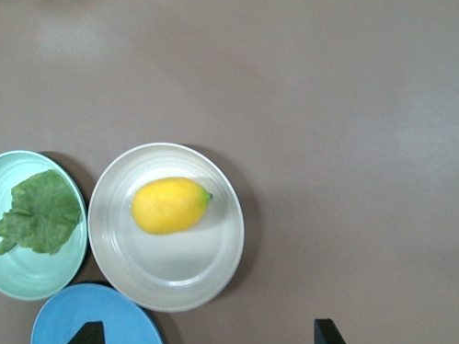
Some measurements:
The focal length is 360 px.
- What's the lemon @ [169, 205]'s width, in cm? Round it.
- roughly 6 cm
